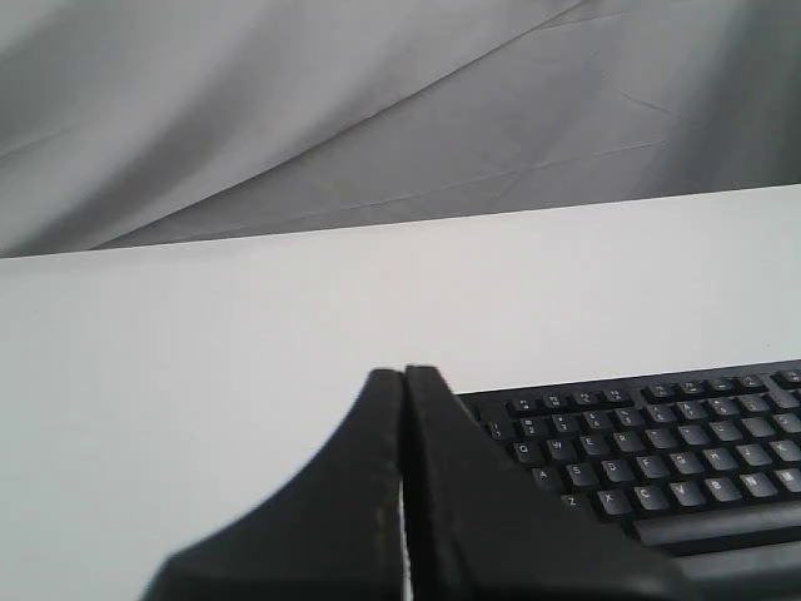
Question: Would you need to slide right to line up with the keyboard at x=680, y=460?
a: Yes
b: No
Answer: a

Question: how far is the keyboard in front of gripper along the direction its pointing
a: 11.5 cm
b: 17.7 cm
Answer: b

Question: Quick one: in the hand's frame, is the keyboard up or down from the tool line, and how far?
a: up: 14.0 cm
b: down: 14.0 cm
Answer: b

